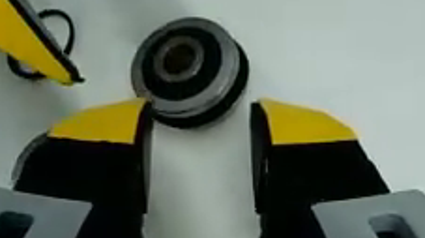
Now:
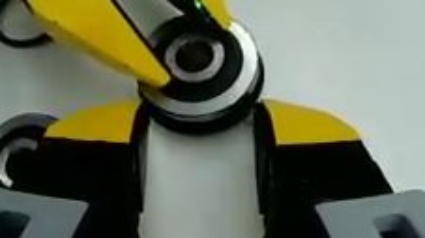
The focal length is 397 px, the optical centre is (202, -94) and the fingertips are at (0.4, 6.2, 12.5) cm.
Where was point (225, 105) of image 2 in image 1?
[210, 93]
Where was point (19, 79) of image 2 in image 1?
[38, 106]
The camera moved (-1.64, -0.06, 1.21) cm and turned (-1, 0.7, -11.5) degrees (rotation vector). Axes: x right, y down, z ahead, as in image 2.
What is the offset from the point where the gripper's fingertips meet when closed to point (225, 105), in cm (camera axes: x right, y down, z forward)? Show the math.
Same point in image 1: (210, 93)
Lens distortion: significant, but it mostly cancels in the depth
With the camera's turn undone = (210, 93) rotated by (1, -0.7, 11.5) degrees = (169, 82)
Disparity in x = 169 - 225 = -56 px
Pixels from centre = 169 - 202 = -33 px
Depth = (focal length × move right - pixels from centre × move ahead) / disparity = (397 × (-1.64) - (-33) × 1.21) / (-56) = (-651.08 - (-39.93)) / (-56) = -611.15 / (-56) = 10.9 cm
Right of the camera ≈ 0.7 cm
Down from the camera ≈ 6.0 cm
From the fingertips = (right, down, depth) - fingertips = (0.7, 6.0, 10.9) - (0.4, 6.2, 12.5) = (0.3, -0.2, -1.6) cm
Between the fingers? yes
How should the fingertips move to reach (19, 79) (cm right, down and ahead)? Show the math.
Same point in image 1: (38, 106)
Lens distortion: too large to triangulate
Estimated depth ≈ 14.4 cm
Right of the camera ≈ -7.7 cm
Down from the camera ≈ 7.3 cm
From the fingertips = (right, down, depth) - fingertips = (-7.7, 7.3, 14.4) - (0.4, 6.2, 12.5) = (-8.1, 1.1, 1.9) cm
Between the fingers? no
